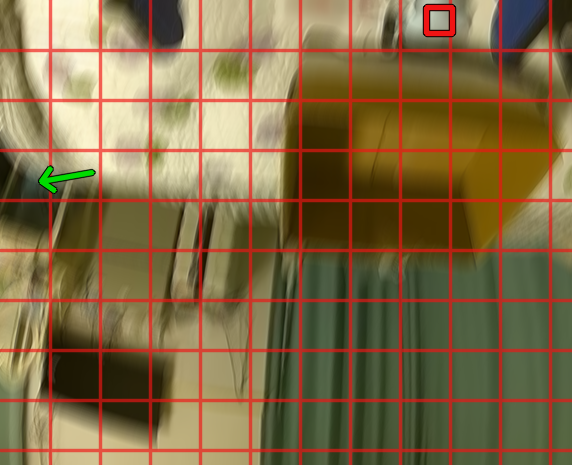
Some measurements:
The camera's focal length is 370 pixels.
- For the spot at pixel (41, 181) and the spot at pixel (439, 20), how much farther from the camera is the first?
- 142 cm
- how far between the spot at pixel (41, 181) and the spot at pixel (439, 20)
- 201 cm
